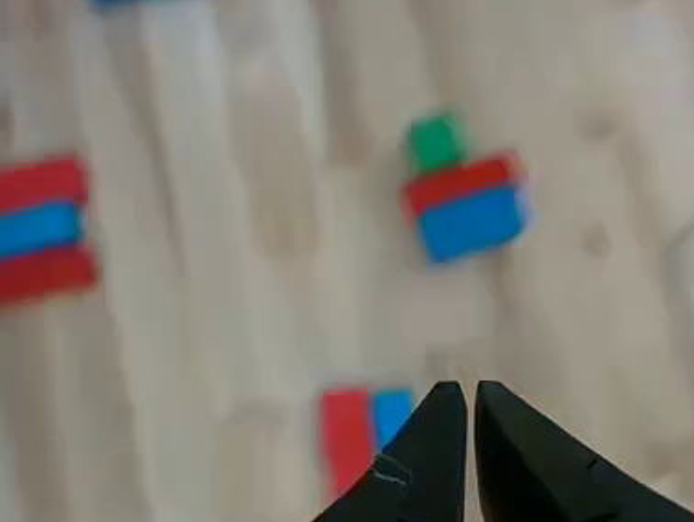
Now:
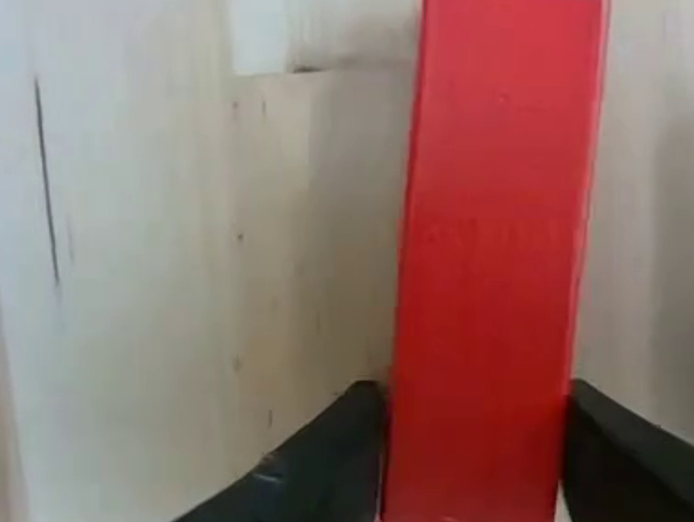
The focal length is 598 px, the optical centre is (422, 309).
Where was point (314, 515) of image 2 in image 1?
on the gripper
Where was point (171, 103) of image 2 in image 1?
[223, 436]
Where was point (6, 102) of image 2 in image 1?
[181, 441]
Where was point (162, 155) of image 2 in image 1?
[222, 449]
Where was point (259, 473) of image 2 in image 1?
on the gripper
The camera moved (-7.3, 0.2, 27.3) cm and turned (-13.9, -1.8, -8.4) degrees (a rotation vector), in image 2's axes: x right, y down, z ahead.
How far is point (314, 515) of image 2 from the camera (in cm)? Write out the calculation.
Match in image 1: it moves with the camera, so can't triangulate
Depth ≈ 6.1 cm
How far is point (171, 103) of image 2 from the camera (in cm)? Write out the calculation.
Match in image 1: (223, 436)
Lens distortion: small
Corrected for the turn = (223, 436) rotated by (13.9, 1.8, 8.4) degrees = (241, 261)
Parallax in y = 261 − 103 = 158 px
Pixels from centre = 261 − 309 = -48 px
Depth = (focal length × move down − pixels from centre × move ahead) / parallax = (598 × 0.2 − (-48) × 27.3) / 158 = (119.6 − (-1310.4)) / 158 = 1430 / 158 = 9.1 cm
